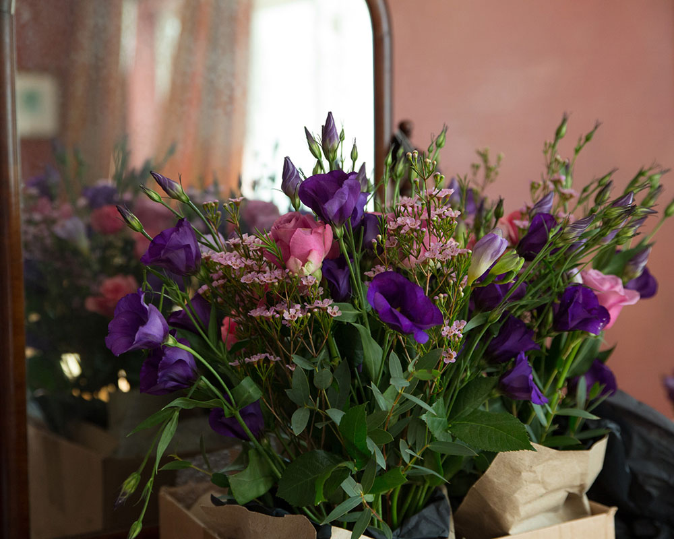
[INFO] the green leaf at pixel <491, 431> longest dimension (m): 0.064
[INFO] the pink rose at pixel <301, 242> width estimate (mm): 51
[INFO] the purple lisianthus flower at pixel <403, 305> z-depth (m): 0.722
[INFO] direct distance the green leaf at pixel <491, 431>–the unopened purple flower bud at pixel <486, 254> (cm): 14.7
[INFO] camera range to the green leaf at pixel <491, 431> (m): 0.776
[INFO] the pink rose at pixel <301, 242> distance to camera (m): 0.736
